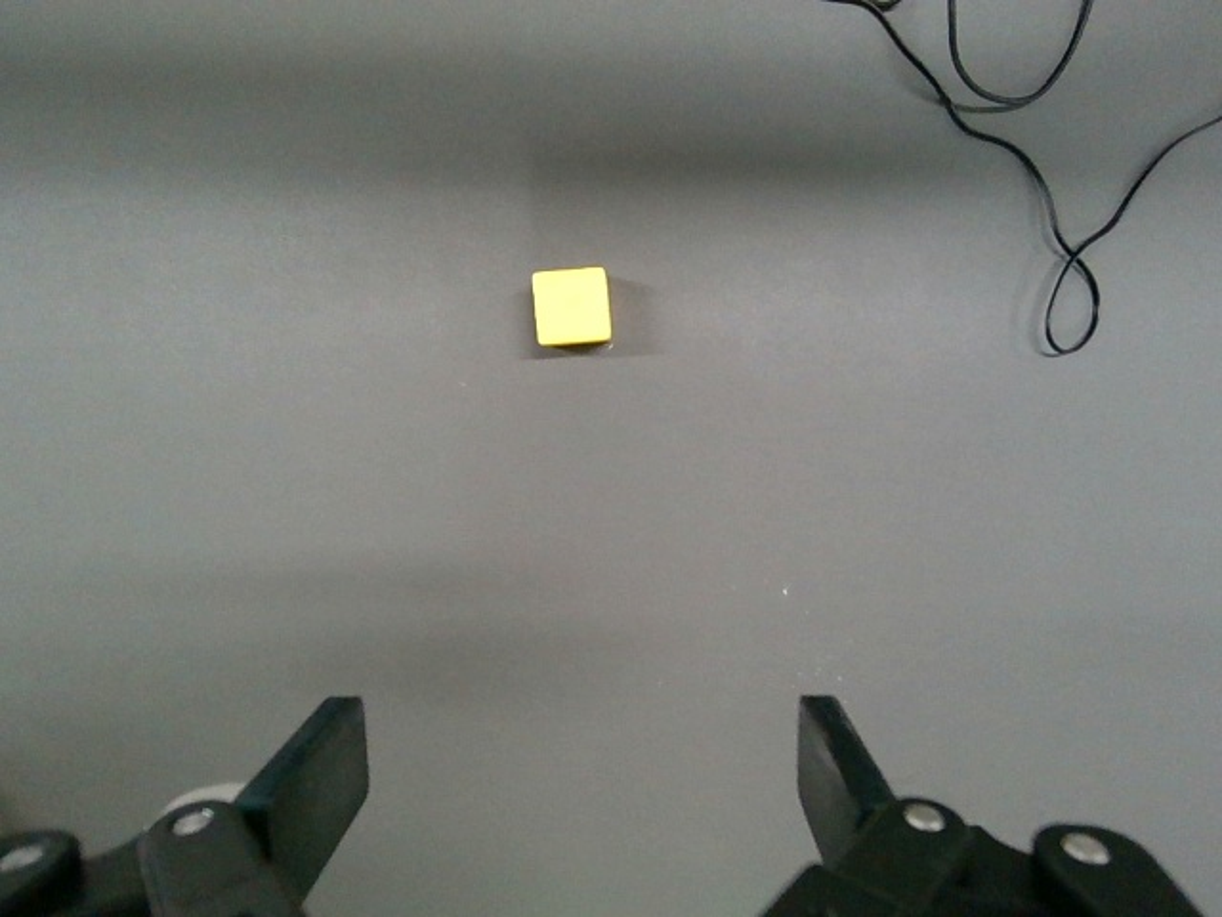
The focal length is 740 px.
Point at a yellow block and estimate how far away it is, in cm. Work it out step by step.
Pixel: (569, 297)
Opposite edges: (569, 270), (575, 345)
Apparent size = √((575 − 569)² + (345 − 270)²) = 75 px
Real size ≈ 5.0 cm
Depth = focal length × real size ÷ apparent size = 740 × 5.0 ÷ 75 = 49.3 cm
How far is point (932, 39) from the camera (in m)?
0.529
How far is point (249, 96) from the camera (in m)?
0.542
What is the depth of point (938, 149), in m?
0.538
